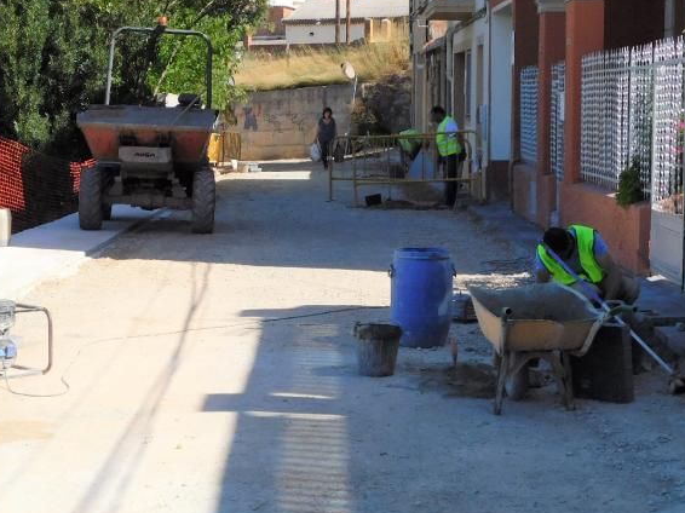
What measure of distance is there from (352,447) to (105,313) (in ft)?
16.9

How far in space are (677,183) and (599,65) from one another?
2742mm

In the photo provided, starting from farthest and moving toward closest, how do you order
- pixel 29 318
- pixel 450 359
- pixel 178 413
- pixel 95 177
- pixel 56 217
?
pixel 56 217
pixel 95 177
pixel 29 318
pixel 450 359
pixel 178 413

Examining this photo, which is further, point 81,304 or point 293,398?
point 81,304

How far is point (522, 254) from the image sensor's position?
15.9 meters

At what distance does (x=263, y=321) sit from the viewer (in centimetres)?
1144

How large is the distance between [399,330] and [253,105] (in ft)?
122

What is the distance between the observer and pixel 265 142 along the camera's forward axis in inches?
1819

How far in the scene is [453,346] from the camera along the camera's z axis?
921 cm

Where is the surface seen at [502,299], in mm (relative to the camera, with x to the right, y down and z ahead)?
(964, 259, 8373)

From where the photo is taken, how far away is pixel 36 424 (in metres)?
7.79

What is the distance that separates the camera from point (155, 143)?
58.7 ft

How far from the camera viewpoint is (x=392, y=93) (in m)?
47.3

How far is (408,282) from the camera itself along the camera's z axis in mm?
10107

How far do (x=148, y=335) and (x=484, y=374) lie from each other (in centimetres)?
301

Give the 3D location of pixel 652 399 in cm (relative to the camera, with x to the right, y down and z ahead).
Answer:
(187, 87, 843)

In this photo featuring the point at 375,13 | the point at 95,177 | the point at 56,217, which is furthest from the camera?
the point at 375,13

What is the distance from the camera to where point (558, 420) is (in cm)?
793

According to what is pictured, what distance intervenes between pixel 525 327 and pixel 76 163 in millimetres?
16698

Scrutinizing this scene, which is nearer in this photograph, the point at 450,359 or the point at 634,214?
the point at 450,359

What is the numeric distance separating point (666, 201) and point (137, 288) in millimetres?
5091

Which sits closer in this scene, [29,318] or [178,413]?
[178,413]

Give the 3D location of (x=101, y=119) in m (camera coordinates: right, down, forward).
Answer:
(-3.12, -1.77, 17.80)
